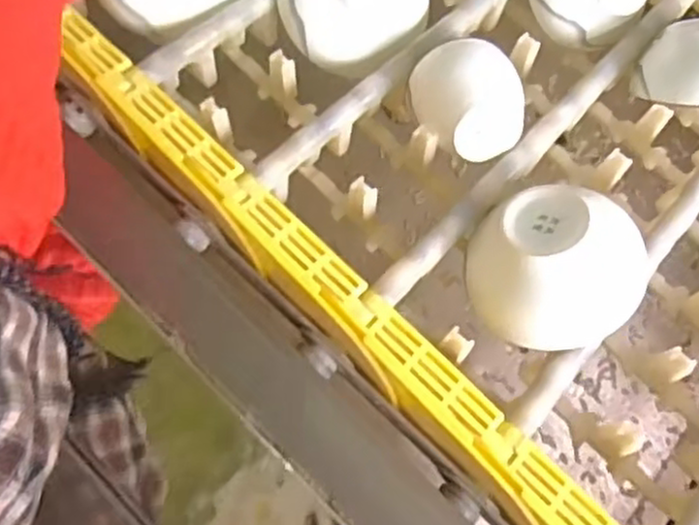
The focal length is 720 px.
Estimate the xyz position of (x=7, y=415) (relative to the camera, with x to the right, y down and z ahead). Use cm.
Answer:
(-8.9, 3.8, 22.9)

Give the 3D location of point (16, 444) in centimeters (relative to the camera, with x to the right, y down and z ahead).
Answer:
(-8.8, 4.7, 23.4)

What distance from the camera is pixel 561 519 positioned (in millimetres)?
379

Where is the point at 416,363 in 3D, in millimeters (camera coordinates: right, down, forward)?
(40, 52, 404)

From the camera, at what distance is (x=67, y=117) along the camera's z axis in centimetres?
44.5

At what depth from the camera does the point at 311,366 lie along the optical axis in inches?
15.86

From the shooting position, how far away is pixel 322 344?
1.331 ft

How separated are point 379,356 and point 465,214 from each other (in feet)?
0.320

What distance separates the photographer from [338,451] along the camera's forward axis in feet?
1.281

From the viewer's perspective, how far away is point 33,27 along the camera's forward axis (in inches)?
12.87

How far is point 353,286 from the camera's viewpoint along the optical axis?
41.8 cm

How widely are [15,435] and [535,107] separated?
15.43 inches

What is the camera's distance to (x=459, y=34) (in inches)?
19.13

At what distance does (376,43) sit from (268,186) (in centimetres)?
13.6

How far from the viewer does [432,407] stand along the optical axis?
1.303ft
